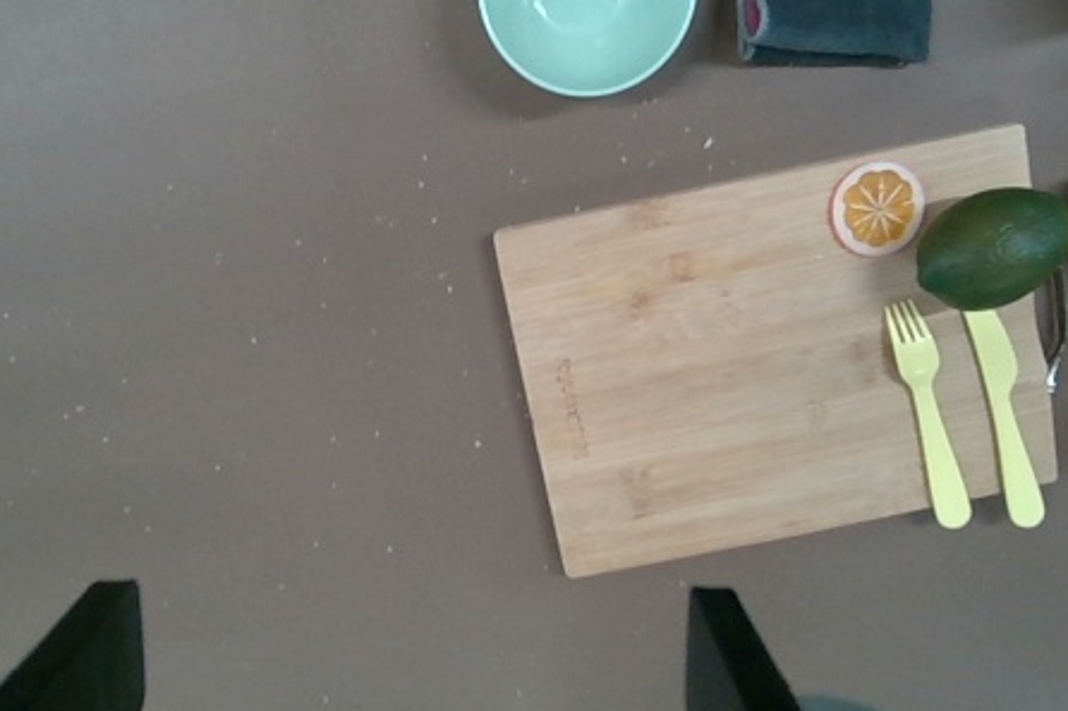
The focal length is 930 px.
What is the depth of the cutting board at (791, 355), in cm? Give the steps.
Actual size ≈ 23.6 cm
Edges: (757, 178), (824, 528)
Size in pixels = √((824 − 757)² + (528 − 178)²) = 356 px
Distance = focal length × actual size / size in pixels = 930 × 23.6 / 356 = 61.7 cm
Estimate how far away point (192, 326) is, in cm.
59.8
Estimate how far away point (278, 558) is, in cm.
62.9
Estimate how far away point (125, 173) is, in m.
0.579
